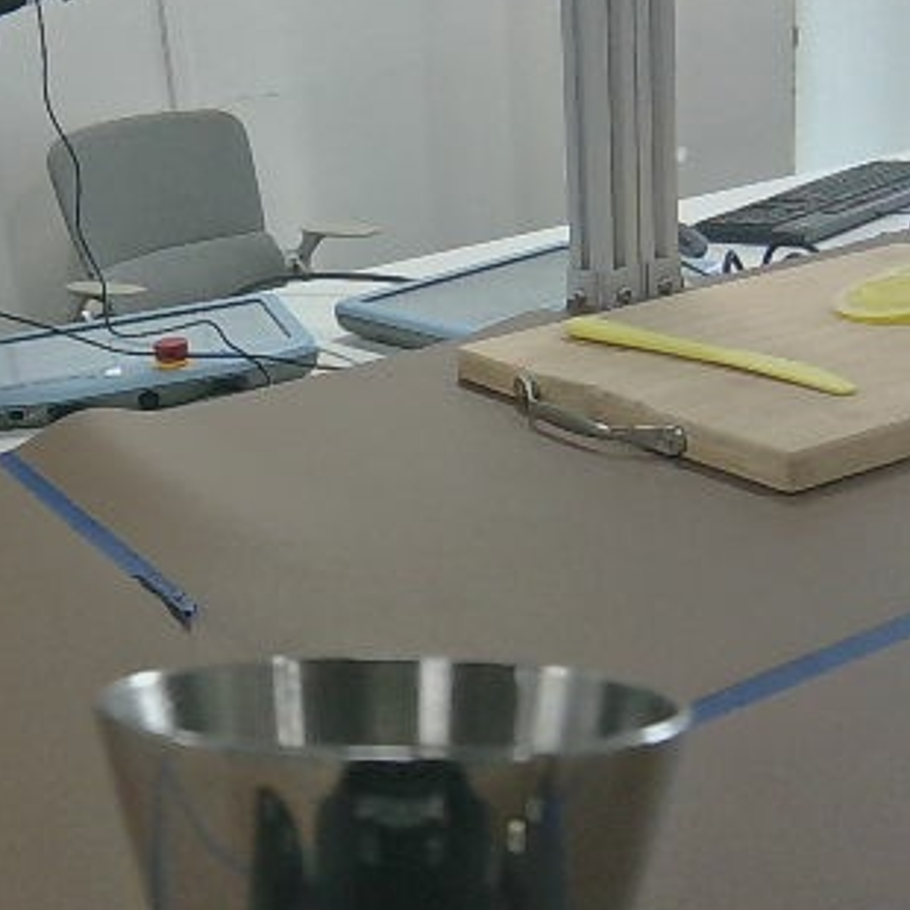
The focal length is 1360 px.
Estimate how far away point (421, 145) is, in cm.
301.5
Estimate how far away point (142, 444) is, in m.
0.68
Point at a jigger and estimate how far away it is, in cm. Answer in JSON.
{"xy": [388, 849], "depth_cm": 18.2}
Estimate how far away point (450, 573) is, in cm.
49.9
